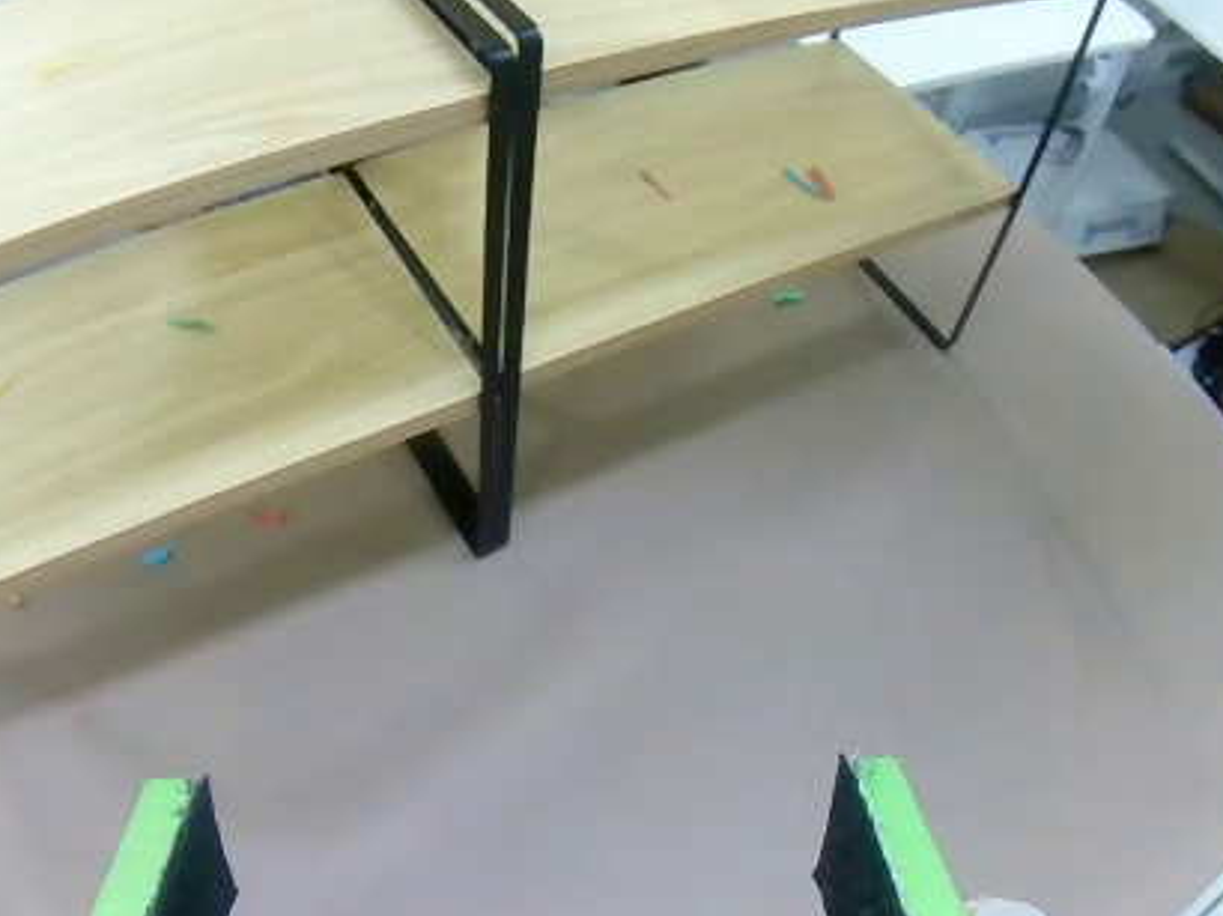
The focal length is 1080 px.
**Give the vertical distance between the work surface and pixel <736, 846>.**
0.0 centimeters.

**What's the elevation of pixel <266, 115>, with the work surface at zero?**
34.3 centimeters.

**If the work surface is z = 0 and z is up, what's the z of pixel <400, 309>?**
16.1 centimeters.

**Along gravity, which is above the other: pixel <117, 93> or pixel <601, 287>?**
Pixel <117, 93>.

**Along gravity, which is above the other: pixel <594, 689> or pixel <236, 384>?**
Pixel <236, 384>.

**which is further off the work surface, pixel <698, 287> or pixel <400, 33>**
Pixel <400, 33>.

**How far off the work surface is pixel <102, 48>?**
34.3 centimeters.

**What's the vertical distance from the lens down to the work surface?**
58.7 centimeters.

